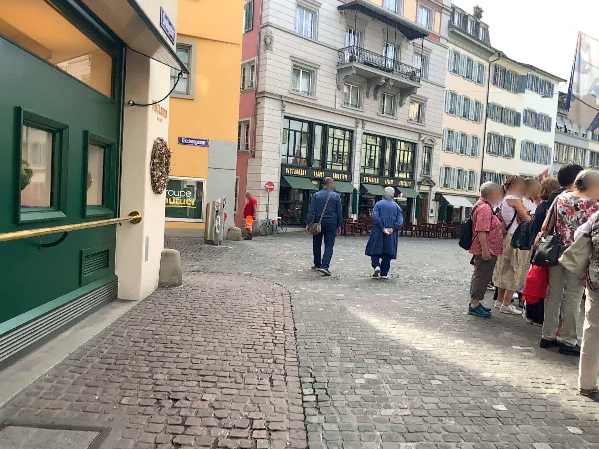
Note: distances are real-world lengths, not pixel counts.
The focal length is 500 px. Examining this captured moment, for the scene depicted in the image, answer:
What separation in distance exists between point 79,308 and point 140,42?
2.46 meters

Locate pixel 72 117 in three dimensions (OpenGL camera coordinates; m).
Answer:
(-1.91, 0.93, -4.28)

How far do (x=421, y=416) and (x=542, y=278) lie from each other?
2.20 meters

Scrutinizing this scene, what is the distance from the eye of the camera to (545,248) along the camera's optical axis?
448 centimetres

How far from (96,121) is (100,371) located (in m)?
2.48

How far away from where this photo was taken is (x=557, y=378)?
12.3 ft

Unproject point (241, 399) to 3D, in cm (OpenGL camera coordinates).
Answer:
(-35, -115, -326)

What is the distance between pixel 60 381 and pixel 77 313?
123cm

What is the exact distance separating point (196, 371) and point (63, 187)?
6.32 feet

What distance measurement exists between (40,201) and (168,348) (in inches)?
64.0

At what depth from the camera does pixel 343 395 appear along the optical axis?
3404mm

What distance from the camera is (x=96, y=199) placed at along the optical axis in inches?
193

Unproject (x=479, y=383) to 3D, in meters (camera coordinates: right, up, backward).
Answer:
(1.34, -1.15, -3.62)

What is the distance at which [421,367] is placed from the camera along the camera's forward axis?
3975mm

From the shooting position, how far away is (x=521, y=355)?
14.1 feet

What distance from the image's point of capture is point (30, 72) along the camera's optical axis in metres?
3.58

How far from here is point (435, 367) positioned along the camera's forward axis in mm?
3973

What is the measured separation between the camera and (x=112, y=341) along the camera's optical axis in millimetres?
4215
